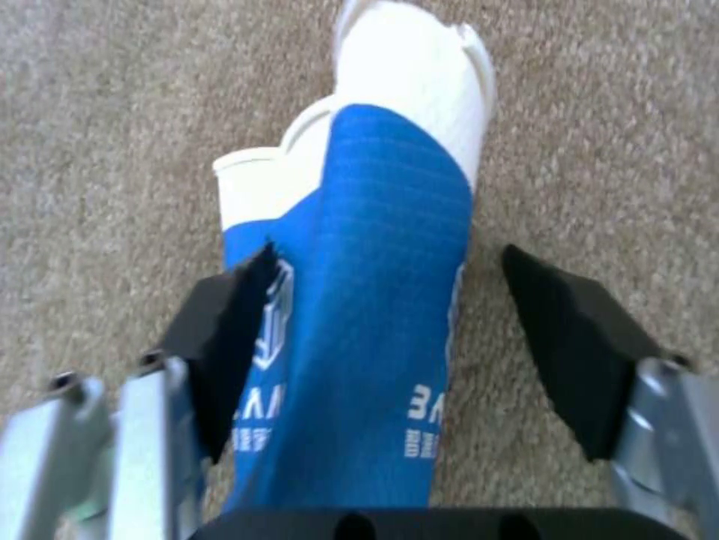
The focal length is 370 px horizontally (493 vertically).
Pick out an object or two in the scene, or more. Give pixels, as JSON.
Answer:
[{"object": "cup", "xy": [375, 300]}]

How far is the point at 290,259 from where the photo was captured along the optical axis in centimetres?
14.0
